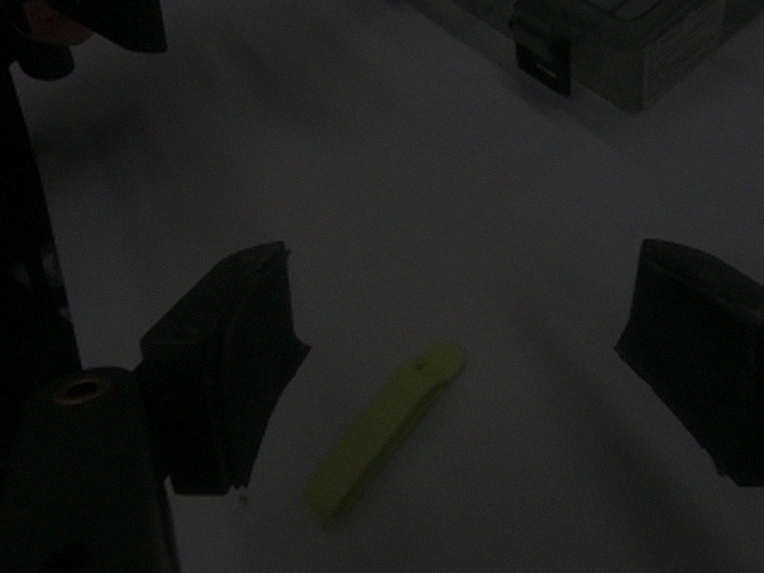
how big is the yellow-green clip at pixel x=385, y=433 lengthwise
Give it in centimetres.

About 6.8 cm

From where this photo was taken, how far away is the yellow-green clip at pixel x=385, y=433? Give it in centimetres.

About 15.6 cm

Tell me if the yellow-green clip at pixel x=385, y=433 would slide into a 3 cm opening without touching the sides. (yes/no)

Yes

